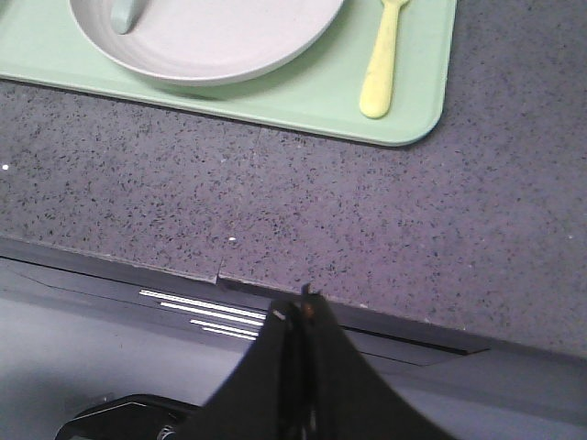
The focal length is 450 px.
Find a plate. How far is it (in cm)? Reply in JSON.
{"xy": [184, 41], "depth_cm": 36.3}
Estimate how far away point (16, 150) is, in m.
0.337
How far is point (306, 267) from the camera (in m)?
0.294
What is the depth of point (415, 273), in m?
0.289
